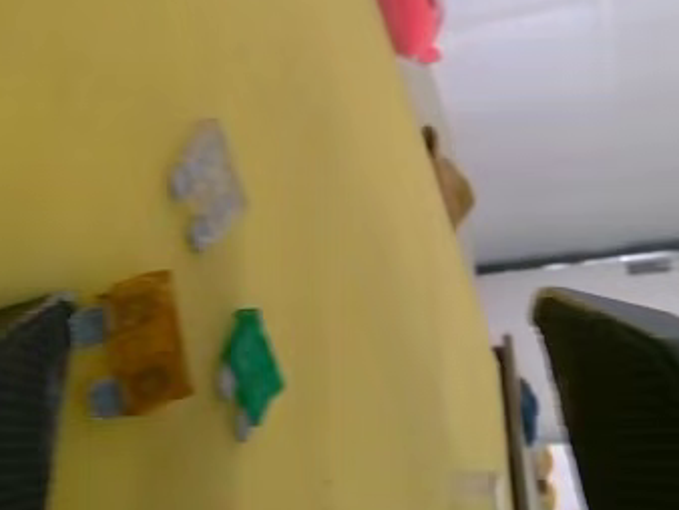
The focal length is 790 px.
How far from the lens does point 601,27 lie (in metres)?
1.095

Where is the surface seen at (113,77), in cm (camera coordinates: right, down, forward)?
(-3.5, -2.8, 12.1)

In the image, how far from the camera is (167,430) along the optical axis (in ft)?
0.403

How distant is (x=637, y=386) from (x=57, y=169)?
73 millimetres

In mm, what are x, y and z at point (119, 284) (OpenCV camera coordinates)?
(-31, 4, 108)

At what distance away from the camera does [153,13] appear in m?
0.140

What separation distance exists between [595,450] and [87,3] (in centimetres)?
9.2

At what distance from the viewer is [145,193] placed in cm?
12.7

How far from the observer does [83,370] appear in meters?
0.101

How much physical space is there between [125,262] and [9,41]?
1.45 inches

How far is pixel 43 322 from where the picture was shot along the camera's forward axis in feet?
0.265

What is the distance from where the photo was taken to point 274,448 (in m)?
0.170

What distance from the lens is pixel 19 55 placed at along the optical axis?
0.316 ft

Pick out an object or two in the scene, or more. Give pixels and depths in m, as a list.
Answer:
- orange fuse [137, 346]: 0.105 m

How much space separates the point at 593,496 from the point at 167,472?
6.3cm
